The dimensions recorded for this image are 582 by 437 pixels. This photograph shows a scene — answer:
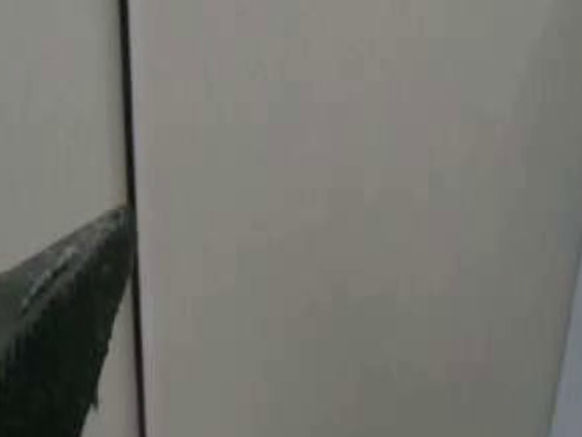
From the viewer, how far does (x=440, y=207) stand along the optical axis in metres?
0.585

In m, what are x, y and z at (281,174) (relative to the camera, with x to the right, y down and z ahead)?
(-0.007, -0.029, 0.583)

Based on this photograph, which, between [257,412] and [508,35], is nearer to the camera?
[508,35]

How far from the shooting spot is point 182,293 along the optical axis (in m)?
0.634

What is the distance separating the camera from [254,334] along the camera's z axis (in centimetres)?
64.5

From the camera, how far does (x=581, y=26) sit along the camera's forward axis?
51.8 cm

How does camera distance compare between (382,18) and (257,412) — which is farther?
(257,412)

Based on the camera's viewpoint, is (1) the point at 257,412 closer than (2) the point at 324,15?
No

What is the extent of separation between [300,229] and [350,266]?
55 millimetres

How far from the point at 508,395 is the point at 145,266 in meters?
0.374

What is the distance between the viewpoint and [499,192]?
57.6 cm

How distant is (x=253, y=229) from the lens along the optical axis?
23.80 inches

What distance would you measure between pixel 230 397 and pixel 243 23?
0.951ft

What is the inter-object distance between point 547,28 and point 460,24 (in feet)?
0.240

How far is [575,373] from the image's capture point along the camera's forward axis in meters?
0.566

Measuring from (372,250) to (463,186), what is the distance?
3.71 inches

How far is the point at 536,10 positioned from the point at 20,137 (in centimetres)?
44.1

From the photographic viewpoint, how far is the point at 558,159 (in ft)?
1.837

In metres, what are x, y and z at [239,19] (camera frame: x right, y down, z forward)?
(-0.040, -0.121, 0.538)

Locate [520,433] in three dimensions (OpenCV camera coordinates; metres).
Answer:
(0.244, 0.172, 0.673)

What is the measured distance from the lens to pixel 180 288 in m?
0.631
